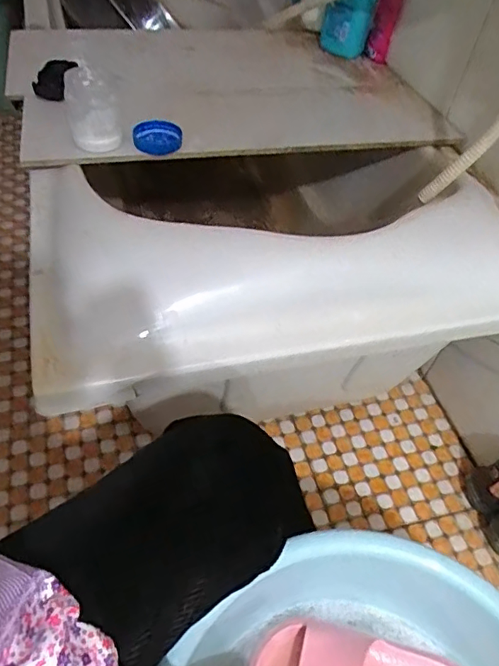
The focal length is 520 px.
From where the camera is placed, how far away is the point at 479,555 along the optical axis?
869 millimetres

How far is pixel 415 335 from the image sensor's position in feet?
1.969

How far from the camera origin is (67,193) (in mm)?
663

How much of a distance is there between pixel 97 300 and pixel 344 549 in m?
0.381

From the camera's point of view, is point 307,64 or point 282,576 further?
point 307,64

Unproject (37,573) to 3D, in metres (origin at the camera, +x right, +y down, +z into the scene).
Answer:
(-0.142, 0.160, 0.342)

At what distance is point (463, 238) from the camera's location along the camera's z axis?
24.15 inches

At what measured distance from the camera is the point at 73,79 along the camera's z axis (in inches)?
26.78

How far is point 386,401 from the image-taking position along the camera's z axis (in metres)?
1.053

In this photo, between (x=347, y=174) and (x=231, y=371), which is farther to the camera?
(x=347, y=174)

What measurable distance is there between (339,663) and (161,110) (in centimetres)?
83.6

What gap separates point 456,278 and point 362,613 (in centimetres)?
42.1

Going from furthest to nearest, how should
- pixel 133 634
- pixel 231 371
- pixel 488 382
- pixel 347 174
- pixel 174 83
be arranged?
pixel 347 174 > pixel 488 382 > pixel 174 83 > pixel 231 371 > pixel 133 634

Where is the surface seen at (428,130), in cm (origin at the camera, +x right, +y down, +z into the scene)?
(30.8, -34.8, 89.4)

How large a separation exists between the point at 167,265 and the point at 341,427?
0.587m

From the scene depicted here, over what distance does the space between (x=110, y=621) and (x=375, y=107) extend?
0.904m

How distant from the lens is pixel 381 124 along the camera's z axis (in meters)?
0.935

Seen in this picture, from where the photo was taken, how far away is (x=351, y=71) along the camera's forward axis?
960 mm

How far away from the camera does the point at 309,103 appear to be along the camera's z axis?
1.021 m

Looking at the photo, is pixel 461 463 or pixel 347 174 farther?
pixel 347 174

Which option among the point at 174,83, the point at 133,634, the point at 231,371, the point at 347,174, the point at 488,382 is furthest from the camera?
the point at 347,174

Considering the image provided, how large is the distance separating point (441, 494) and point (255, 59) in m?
0.875

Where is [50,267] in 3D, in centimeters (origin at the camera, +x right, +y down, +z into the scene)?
(-23.1, -7.6, 59.5)
